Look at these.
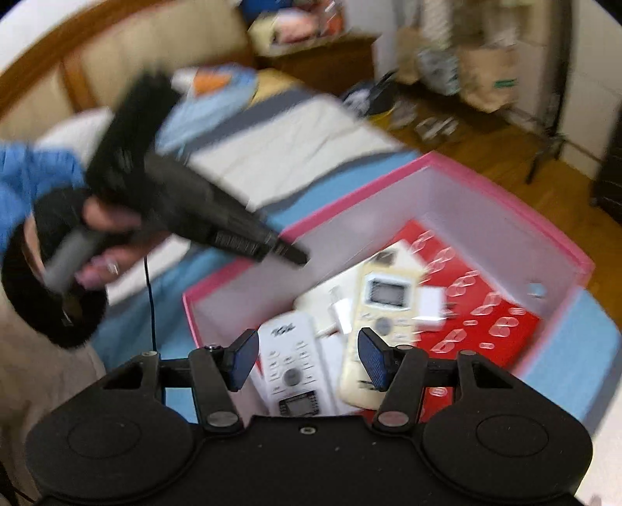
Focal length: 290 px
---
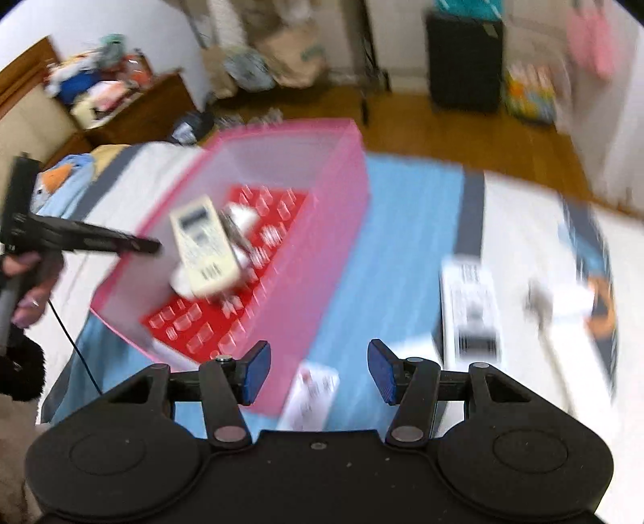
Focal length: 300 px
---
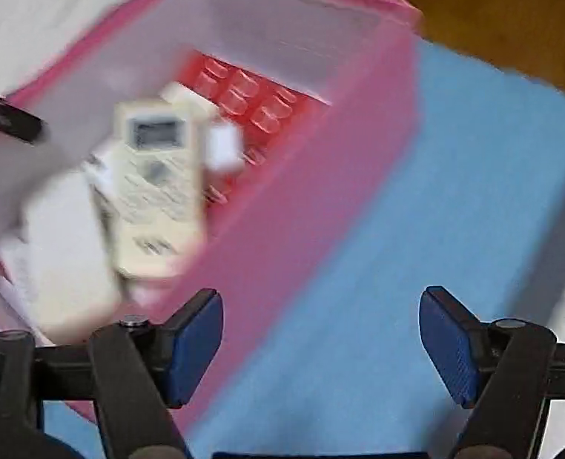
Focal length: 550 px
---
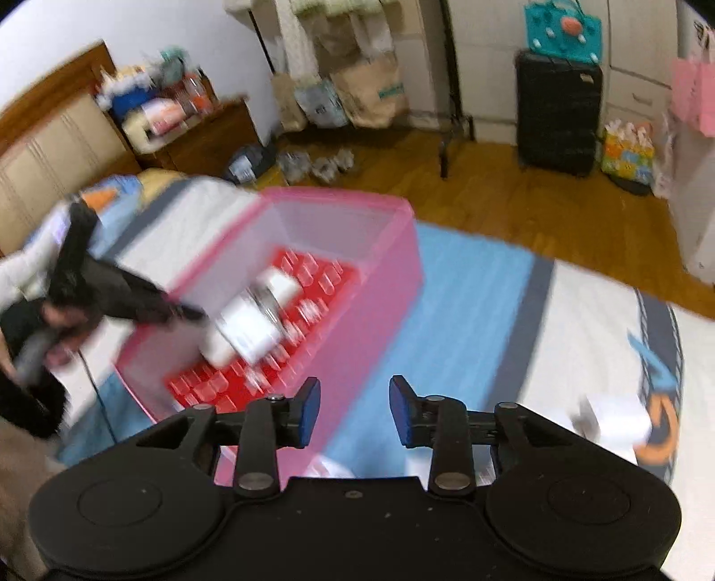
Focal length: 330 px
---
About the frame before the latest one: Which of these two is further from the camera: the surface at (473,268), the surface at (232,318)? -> surface at (473,268)
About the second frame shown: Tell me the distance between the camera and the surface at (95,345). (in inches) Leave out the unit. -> 14
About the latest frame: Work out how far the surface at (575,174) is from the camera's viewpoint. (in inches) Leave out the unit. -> 44
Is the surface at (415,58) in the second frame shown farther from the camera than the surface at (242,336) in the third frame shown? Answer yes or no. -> yes
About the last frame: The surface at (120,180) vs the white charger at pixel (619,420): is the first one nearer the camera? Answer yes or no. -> no
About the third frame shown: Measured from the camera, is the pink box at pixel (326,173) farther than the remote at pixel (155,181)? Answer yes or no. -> no
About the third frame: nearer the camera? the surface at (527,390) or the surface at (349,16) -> surface at (527,390)
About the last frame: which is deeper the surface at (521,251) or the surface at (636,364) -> surface at (521,251)
